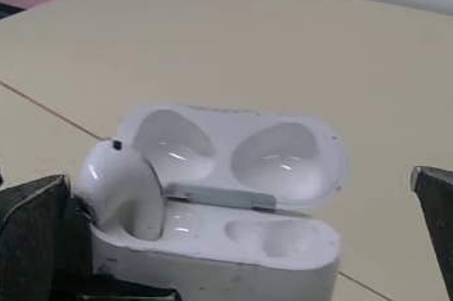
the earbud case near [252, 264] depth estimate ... 10 cm
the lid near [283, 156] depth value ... 12 cm
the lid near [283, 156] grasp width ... 2 cm
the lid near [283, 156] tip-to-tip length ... 5 cm
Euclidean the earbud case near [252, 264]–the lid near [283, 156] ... 3 cm
